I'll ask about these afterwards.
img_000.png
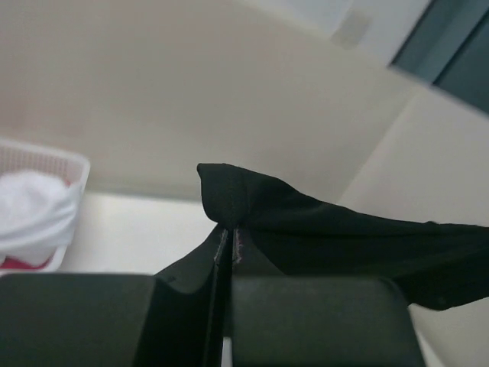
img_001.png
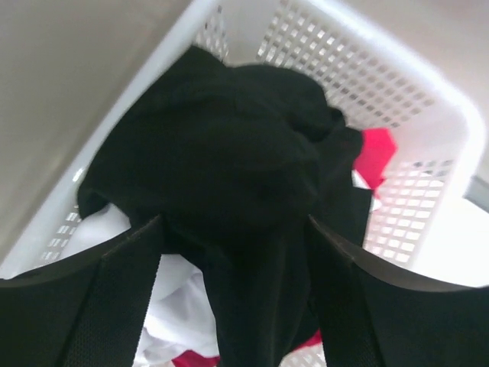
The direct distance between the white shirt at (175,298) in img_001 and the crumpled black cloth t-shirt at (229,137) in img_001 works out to 10.8 centimetres.
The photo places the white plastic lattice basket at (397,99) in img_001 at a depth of 27.5 centimetres.
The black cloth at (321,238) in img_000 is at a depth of 17.4 centimetres.
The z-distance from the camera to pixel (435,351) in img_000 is 82.0 centimetres.
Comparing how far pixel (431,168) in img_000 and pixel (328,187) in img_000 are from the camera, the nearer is pixel (431,168) in img_000.
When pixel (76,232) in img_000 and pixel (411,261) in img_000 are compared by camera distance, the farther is pixel (76,232) in img_000.
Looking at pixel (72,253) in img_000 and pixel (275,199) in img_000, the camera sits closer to pixel (275,199) in img_000.
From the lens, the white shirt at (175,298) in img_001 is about 19.2 centimetres away.
